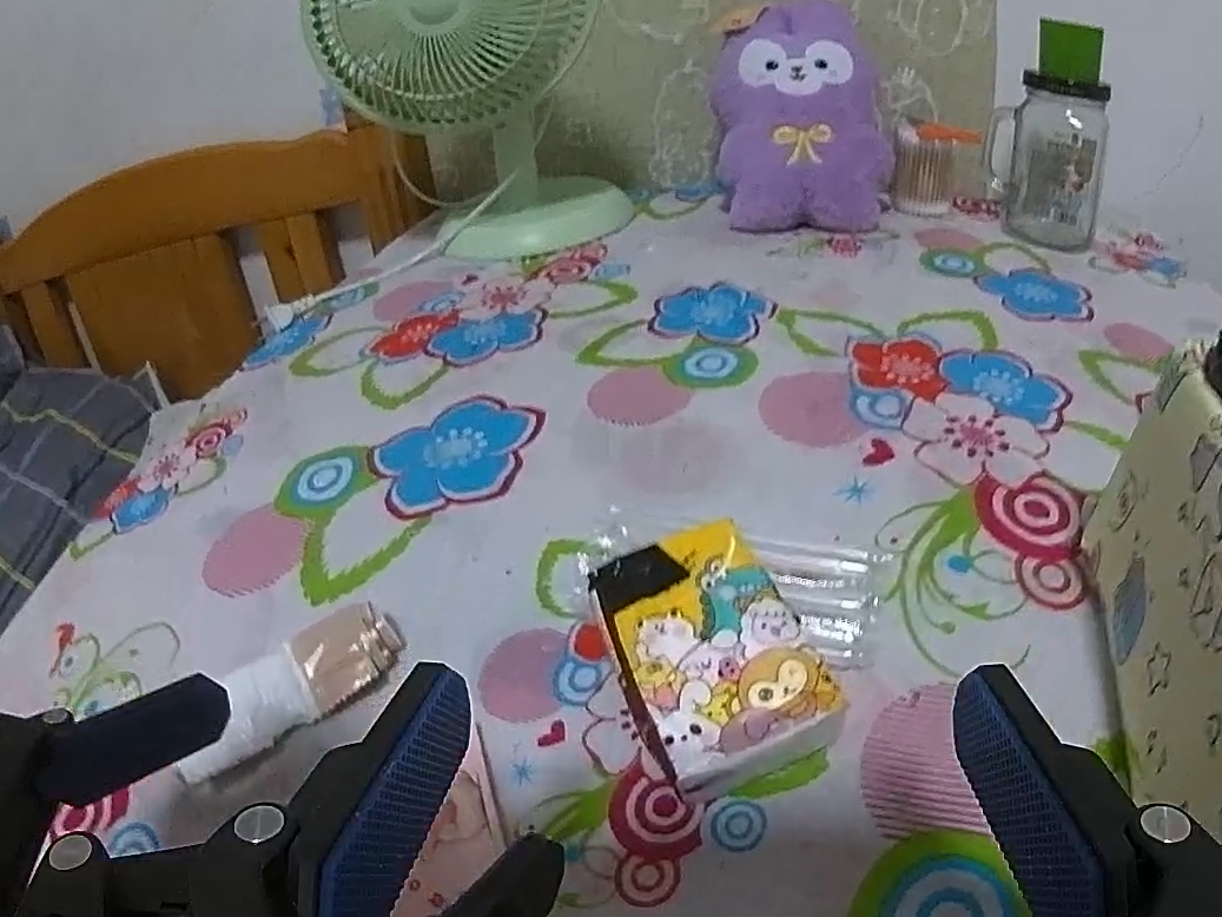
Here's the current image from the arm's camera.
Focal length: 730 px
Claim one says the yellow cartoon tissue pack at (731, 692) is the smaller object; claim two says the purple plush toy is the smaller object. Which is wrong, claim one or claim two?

claim two

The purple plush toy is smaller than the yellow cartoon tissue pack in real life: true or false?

false

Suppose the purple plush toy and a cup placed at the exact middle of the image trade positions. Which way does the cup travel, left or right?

right

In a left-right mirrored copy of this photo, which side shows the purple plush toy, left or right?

left

